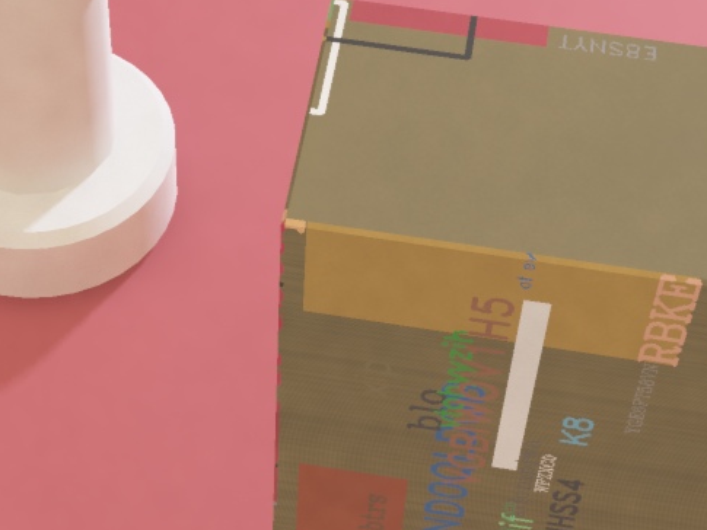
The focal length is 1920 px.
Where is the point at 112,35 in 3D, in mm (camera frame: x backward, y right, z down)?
(-743, -94, -89)

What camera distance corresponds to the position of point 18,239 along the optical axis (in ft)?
2.089

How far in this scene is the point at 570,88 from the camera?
1.139 feet

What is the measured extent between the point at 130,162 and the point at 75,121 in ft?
0.116

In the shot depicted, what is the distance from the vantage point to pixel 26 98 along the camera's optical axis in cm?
61.0

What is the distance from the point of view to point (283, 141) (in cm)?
71.3

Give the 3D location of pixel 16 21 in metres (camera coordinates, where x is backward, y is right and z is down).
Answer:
(-0.583, -0.103, -0.075)

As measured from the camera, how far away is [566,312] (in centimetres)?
33.3

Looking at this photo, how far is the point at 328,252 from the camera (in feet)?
1.082

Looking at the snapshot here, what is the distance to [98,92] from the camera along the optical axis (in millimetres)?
630

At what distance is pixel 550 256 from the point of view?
1.060ft

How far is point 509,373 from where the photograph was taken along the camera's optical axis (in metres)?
0.350

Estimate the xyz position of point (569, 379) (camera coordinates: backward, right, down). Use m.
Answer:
(-0.348, 0.039, 0.021)
